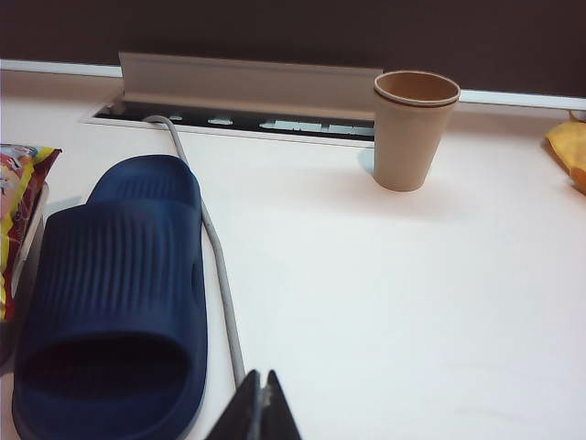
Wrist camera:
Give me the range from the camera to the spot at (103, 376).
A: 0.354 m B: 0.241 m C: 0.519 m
B: 0.241 m
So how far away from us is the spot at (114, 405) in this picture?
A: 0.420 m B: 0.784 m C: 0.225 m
C: 0.225 m
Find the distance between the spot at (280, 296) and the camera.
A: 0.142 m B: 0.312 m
B: 0.312 m
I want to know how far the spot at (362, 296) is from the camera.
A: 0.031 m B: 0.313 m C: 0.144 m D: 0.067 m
B: 0.313 m
